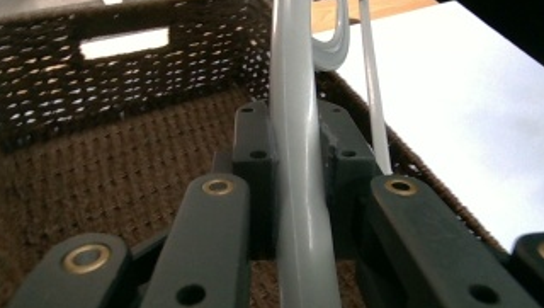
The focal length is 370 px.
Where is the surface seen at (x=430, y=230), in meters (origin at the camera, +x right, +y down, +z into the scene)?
(0.029, 0.014, 0.067)

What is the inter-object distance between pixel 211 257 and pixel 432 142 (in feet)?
1.486

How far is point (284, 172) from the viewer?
0.308 feet

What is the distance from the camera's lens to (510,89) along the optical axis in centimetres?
58.2

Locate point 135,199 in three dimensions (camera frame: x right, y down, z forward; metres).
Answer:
(-0.120, 0.041, 0.321)

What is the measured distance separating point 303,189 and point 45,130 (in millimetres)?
339

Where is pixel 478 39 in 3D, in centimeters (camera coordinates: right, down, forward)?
(36.4, -20.0, 65.9)

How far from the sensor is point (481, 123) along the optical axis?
510 millimetres

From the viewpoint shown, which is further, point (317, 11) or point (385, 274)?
point (317, 11)

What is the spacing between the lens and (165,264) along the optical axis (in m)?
0.059

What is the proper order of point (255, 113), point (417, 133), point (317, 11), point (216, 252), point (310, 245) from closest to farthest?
point (216, 252)
point (310, 245)
point (255, 113)
point (417, 133)
point (317, 11)

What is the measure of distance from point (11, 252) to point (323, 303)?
22.6 centimetres

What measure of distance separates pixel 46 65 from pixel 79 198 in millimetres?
114

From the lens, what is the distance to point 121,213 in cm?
31.1

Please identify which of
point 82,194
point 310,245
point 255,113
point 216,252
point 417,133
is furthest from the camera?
point 417,133

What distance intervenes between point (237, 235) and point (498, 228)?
16.51 inches

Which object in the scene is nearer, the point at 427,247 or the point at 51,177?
the point at 427,247

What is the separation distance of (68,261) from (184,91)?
1.217 ft

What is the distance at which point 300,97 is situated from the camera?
0.104 metres

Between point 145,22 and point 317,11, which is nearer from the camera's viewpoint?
point 145,22

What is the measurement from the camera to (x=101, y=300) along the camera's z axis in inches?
2.11

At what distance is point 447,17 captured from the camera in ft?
2.256

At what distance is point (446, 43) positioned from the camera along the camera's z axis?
0.626m
